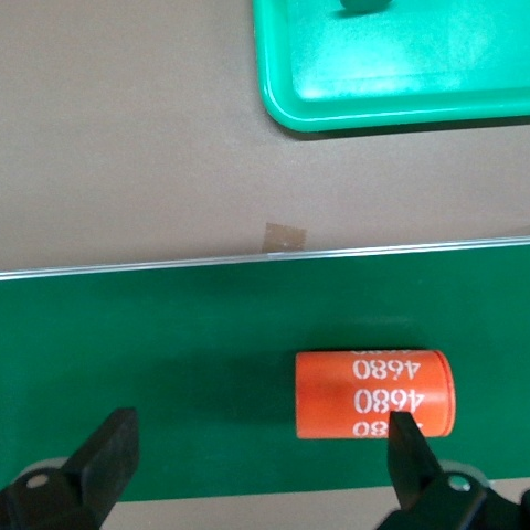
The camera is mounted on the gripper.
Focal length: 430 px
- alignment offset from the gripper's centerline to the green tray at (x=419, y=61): Right by 0.10 m, then up by 0.18 m.
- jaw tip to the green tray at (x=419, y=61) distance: 0.25 m.
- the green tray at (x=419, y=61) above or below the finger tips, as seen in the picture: Above.
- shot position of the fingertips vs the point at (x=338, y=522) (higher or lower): Higher.
